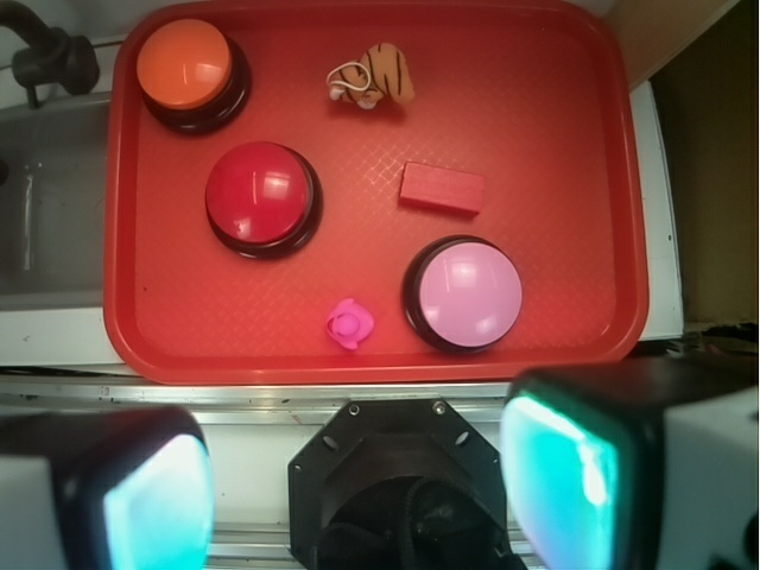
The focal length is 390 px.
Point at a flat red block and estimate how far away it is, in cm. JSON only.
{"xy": [442, 187], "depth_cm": 28.4}
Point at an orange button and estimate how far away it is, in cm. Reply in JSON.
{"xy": [185, 73], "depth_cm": 26.5}
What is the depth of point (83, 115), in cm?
30.0
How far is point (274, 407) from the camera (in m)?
0.28
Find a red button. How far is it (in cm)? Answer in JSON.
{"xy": [261, 197], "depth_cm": 26.3}
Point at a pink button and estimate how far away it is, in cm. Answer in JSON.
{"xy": [464, 293], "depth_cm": 26.0}
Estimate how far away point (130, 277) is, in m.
0.29
